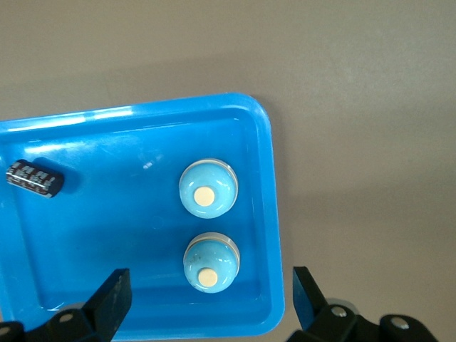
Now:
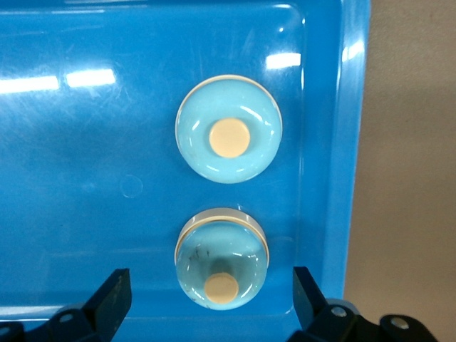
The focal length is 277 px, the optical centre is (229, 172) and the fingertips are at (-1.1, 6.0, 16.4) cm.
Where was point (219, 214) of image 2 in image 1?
[207, 236]
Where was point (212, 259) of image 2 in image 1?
[202, 261]
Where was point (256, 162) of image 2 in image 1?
[220, 206]
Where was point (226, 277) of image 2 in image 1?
[210, 271]
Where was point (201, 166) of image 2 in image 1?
[193, 210]
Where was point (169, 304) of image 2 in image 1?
[182, 294]
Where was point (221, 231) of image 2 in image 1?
[207, 245]
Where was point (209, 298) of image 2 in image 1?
[201, 283]
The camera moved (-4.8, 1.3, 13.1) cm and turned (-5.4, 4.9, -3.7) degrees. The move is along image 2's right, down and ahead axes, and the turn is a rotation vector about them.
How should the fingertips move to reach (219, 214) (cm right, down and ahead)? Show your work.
Match in image 1: (207, 236)
Lens distortion: small
With the camera's turn undone = (207, 236) rotated by (5.4, -4.9, 3.7) degrees = (180, 207)
Disparity in x = 180 - 219 = -39 px
Pixels from centre = 180 - 229 = -49 px
Depth = (focal length × move right - pixels from centre × move ahead) / disparity = (277 × (-4.8) - (-49) × 13.1) / (-39) = (-1329.6 - (-641.9)) / (-39) = -687.7 / (-39) = 17.6 cm
Right of the camera = (x - centre x) × depth / focal length = (219 - 229) × 17.6 / 277 = -0.6 cm
Down from the camera = (y - centre y) × depth / focal length = (214 - 172) × 17.6 / 277 = 2.7 cm
Offset = (right, down, depth) - fingertips = (-0.6, 2.7, 17.6) - (-1.1, 6.0, 16.4) = (0.5, -3.3, 1.2) cm
Would closing now pinch that exact spot? no
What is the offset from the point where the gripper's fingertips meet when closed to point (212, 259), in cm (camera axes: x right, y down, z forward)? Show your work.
Match in image 1: (202, 261)
Lens distortion: small
With the camera's turn undone = (202, 261) rotated by (5.4, -4.9, 3.7) degrees = (174, 231)
Disparity in x = 174 - 212 = -38 px
Pixels from centre = 174 - 229 = -55 px
Depth = (focal length × move right - pixels from centre × move ahead) / disparity = (277 × (-4.8) - (-55) × 13.1) / (-38) = (-1329.6 - (-720.5)) / (-38) = -609.1 / (-38) = 16.0 cm
Right of the camera = (x - centre x) × depth / focal length = (212 - 229) × 16.0 / 277 = -1.0 cm
Down from the camera = (y - centre y) × depth / focal length = (259 - 172) × 16.0 / 277 = 5.0 cm
Offset = (right, down, depth) - fingertips = (-1.0, 5.0, 16.0) - (-1.1, 6.0, 16.4) = (0.1, -1.0, -0.4) cm
Would closing now pinch that exact spot? yes
